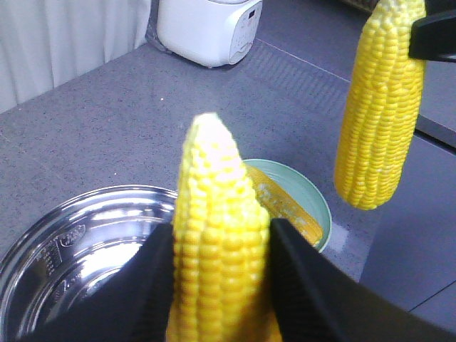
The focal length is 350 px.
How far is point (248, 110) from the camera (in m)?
0.726
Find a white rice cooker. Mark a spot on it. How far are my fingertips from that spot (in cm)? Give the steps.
Where the fingertips would meet: at (220, 243), depth ≈ 12.0 cm
White rice cooker: at (207, 24), depth ≈ 75.6 cm
Ahead = object depth - fingertip depth = 75.6 - 12.0 = 63.6 cm
Right of the fingertips ≈ -2.5 cm
Down from the fingertips ≈ -31.3 cm
Straight-line distance = sqrt(ahead^2 + right^2 + down^2) = sqrt(63.6^2 + (-2.5)^2 + (-31.3)^2) = 70.9 cm
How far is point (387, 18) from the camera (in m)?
0.217
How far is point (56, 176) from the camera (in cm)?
52.4
